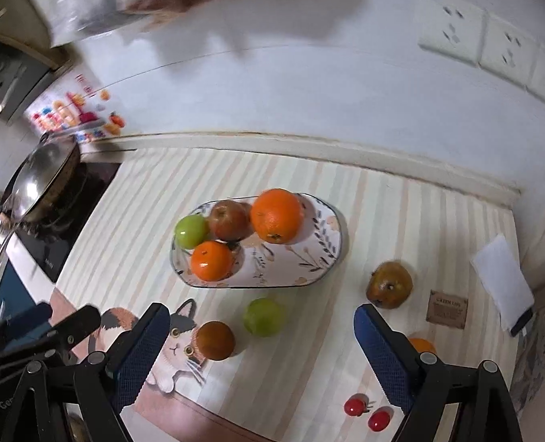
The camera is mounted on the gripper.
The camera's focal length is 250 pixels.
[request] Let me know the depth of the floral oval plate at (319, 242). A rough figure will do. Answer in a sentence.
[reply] In this image, the depth of the floral oval plate at (319, 242) is roughly 15 in.
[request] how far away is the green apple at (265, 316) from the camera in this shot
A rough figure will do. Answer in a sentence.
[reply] Along the camera's viewing axis, the green apple at (265, 316) is 11 in out.
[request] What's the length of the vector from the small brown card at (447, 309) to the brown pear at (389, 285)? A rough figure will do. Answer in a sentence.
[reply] The brown pear at (389, 285) lies at a distance from the small brown card at (447, 309) of about 5 in.
